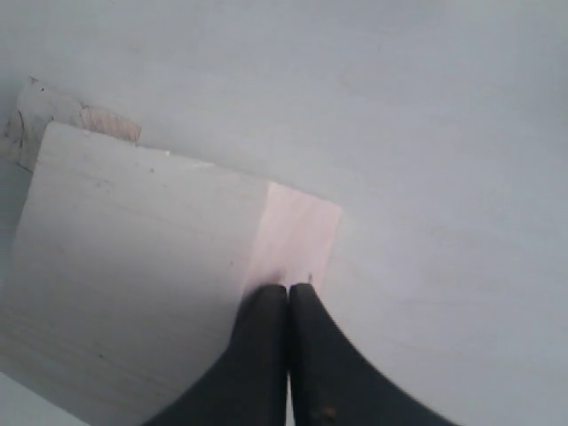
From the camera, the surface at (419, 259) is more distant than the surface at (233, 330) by 2.4 inches.
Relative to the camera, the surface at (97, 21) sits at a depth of 9.7 inches.
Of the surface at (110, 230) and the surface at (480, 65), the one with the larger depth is the surface at (480, 65).
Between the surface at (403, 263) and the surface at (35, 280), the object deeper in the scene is the surface at (403, 263).
